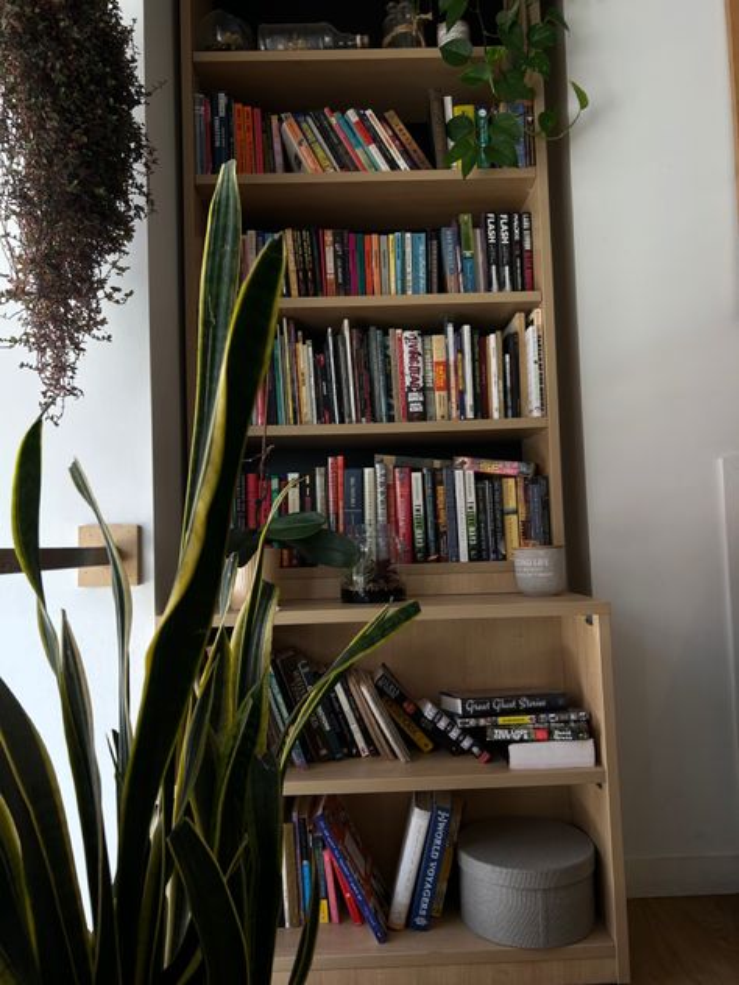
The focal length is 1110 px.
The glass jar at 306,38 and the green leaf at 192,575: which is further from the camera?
Farther: the glass jar
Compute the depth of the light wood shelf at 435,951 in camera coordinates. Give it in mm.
Depth: 2143 millimeters.
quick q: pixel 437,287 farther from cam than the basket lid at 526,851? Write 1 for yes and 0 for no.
1
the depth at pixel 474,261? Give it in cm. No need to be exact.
Around 258 centimeters.
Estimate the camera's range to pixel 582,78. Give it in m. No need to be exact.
2.57 meters.
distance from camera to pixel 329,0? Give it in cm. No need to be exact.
Looks like 278 centimeters.
